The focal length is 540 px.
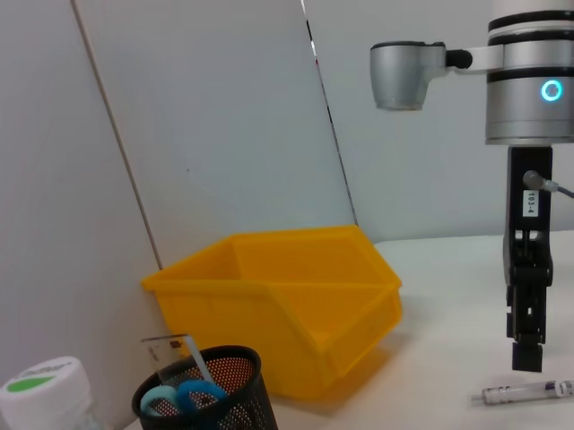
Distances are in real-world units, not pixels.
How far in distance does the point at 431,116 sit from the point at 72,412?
2.253 feet

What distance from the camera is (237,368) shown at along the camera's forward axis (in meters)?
0.383

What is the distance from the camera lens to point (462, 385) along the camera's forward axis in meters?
0.448

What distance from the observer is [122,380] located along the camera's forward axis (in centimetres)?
54.5

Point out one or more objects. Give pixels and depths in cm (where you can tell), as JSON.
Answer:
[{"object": "clear ruler", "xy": [165, 349]}, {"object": "pen", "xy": [528, 391], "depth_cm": 40.6}]

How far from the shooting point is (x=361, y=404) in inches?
18.15

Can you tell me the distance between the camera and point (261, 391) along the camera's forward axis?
13.42 inches

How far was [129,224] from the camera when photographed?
56.5 cm

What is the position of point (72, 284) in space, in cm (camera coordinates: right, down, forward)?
(-19.3, 6.2, 51.1)

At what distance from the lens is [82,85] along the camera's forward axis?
0.536 metres

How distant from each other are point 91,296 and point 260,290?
17.9cm

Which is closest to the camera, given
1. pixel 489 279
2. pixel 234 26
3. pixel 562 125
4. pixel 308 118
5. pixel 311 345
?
pixel 562 125

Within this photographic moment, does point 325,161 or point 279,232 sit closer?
point 279,232

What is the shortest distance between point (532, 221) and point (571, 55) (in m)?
0.097

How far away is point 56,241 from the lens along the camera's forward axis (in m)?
0.502

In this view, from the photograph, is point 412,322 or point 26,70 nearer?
point 26,70

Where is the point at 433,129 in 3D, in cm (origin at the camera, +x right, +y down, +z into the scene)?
(22.1, -12.8, 79.5)

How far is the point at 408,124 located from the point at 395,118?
2.2cm
